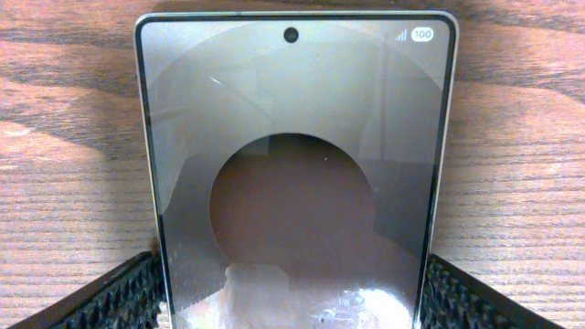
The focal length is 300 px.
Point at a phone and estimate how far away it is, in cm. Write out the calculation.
Position in the image: (295, 99)
Endpoints: (150, 169), (440, 169)
Apparent span = 440 - 150 = 290 px
True span ~ 7.9 cm
Depth = focal length * true span / apparent span = 300 * 7.9 / 290 = 8.2 cm
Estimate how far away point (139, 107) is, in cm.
8.3
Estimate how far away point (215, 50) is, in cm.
7.1
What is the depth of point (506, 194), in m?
0.088
